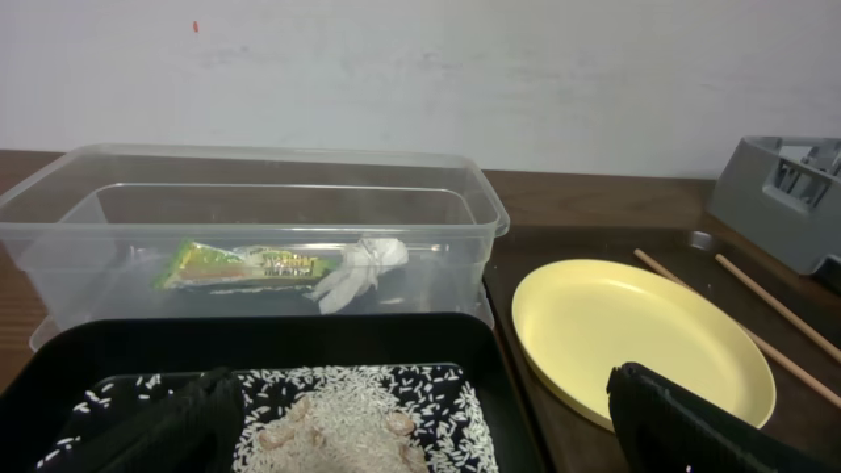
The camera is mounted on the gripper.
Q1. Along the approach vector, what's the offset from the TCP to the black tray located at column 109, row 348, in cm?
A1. Something like 13.3 centimetres.

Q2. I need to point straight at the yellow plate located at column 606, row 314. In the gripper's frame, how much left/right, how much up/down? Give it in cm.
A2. It's 15.5 centimetres to the right and 14.6 centimetres down in the gripper's frame.

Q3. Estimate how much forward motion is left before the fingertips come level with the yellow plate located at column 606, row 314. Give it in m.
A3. The yellow plate located at column 606, row 314 is 0.225 metres ahead.

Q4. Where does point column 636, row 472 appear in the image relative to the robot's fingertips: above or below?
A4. In the image, point column 636, row 472 is below the robot's fingertips.

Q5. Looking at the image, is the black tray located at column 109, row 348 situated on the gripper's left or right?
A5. The answer is left.

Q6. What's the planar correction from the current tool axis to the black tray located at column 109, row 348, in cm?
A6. In the gripper's own frame, pointing the fingers straight at the black tray located at column 109, row 348 calls for a shift of 19.4 centimetres to the left and 10.5 centimetres down.

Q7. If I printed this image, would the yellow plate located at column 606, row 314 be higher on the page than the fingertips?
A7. Yes.

